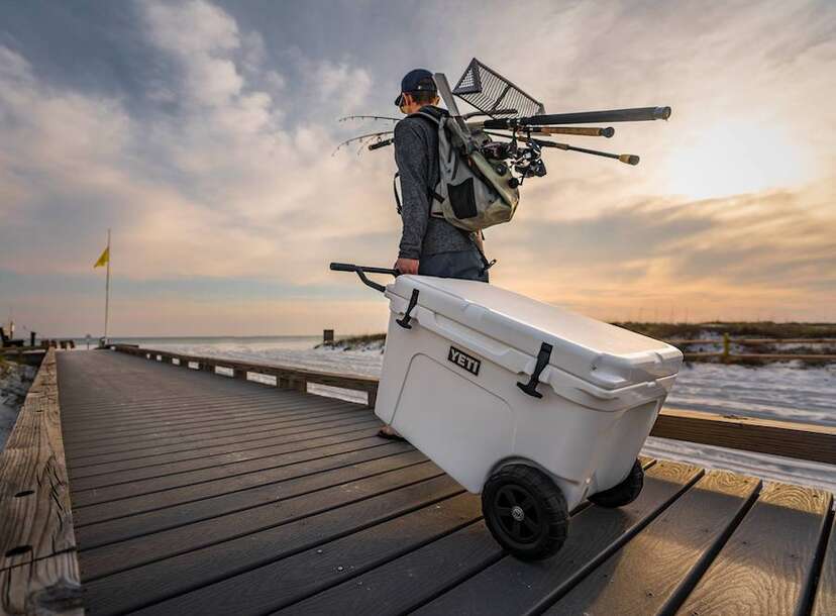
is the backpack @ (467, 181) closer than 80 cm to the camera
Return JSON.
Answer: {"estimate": false}
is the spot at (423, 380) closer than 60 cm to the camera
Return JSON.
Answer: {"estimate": false}
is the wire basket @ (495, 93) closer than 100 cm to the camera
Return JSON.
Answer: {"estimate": false}
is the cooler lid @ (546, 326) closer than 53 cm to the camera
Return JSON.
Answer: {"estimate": false}
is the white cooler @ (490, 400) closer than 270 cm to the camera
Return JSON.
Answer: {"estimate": true}
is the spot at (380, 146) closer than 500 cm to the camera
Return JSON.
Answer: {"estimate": true}
